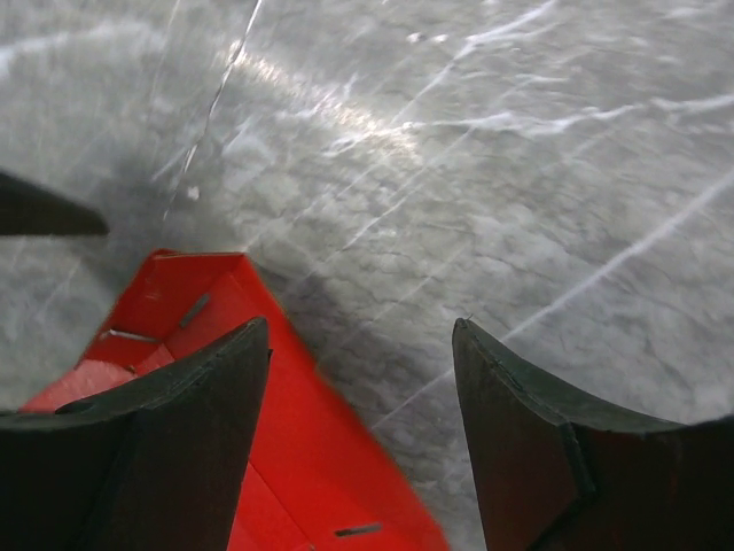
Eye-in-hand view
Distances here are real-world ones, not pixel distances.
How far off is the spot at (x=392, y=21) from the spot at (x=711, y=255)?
160 mm

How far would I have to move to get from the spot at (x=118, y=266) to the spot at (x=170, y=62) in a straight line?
102 mm

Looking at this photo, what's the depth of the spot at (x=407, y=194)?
195 mm

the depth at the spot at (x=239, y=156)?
206 mm

